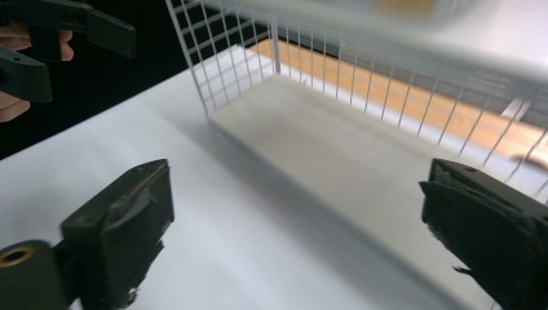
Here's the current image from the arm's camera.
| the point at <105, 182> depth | 36.7 cm |
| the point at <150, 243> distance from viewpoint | 7.5 cm |
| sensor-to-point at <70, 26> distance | 22.4 cm |
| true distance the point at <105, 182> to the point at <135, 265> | 35.2 cm |
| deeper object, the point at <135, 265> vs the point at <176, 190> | the point at <176, 190> |
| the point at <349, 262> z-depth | 26.0 cm |
